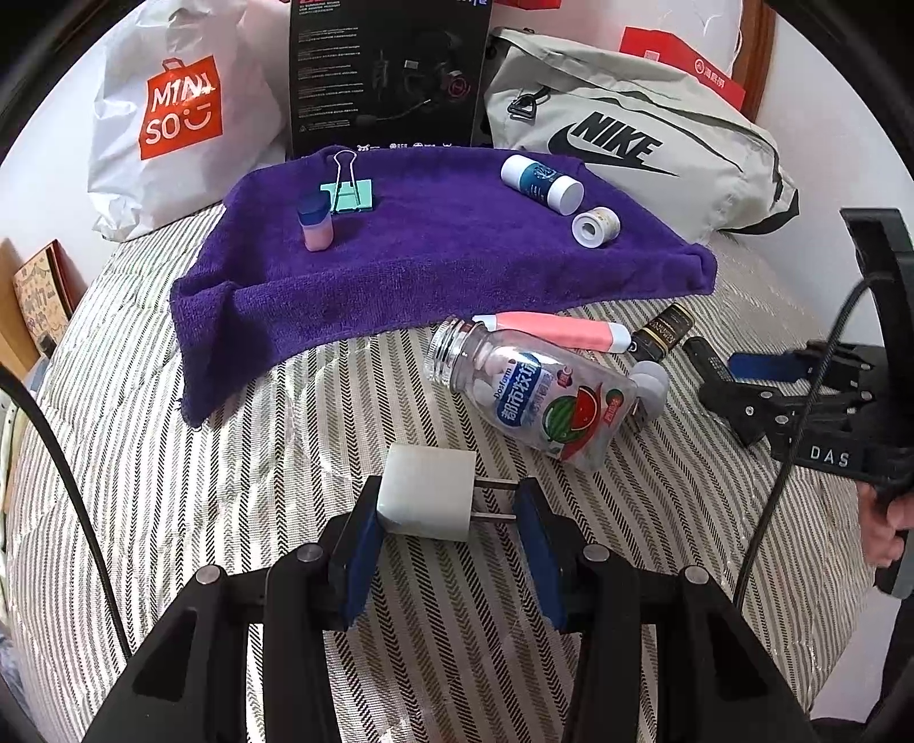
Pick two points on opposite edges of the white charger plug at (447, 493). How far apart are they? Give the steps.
Real span ~ 2.9 cm
Edges: (441, 540), (453, 449)
Span in pixels = sqrt((453 - 441)**2 + (540 - 449)**2) = 92 px
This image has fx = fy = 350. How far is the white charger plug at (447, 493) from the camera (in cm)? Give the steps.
Depth = focal length * real span / span in pixels = 350 * 2.9 / 92 = 11.0 cm
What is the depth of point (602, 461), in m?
0.124
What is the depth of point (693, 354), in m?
0.179
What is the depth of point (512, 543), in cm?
11.7
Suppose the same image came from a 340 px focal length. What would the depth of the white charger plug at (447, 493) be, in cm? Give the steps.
Depth = focal length * real span / span in pixels = 340 * 2.9 / 92 = 10.7 cm
